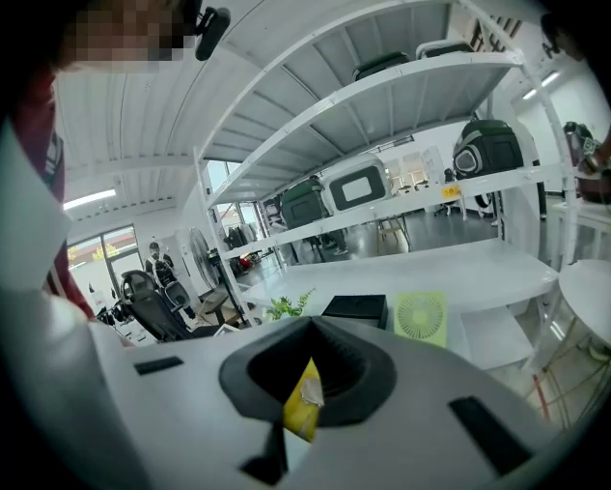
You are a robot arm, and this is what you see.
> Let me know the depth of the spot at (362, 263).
103.3 cm
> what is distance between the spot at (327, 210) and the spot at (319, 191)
11.8 cm
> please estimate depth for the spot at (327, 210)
73.5 cm
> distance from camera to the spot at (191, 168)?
211.6 cm
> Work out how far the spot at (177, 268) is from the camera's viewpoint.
271.0 cm
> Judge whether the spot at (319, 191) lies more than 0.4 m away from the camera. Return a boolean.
true
